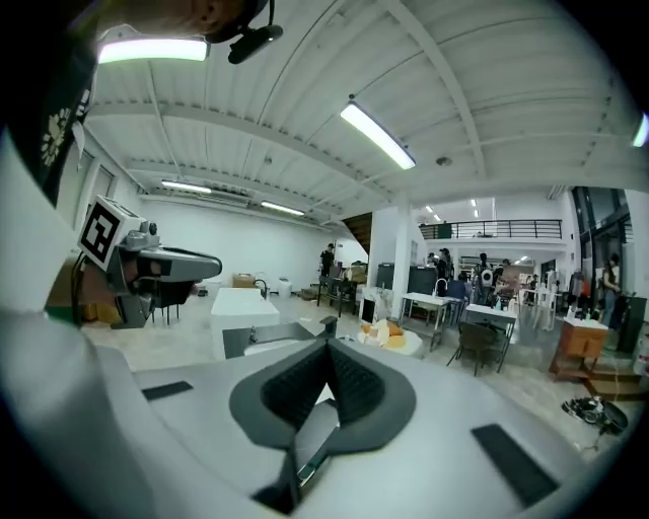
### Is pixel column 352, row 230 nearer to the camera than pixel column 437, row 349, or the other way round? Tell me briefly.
The nearer one is pixel column 437, row 349.

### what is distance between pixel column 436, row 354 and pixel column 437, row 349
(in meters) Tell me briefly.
It's about 0.19 metres.

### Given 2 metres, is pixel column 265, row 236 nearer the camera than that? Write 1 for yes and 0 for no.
0

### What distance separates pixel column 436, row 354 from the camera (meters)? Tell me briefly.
1.84 metres or so.

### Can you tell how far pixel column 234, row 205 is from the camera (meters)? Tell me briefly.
Somewhere near 3.87 metres.

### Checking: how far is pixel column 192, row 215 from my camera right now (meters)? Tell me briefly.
Looks like 3.47 metres.

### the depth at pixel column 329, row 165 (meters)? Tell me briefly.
2.19 metres, roughly.

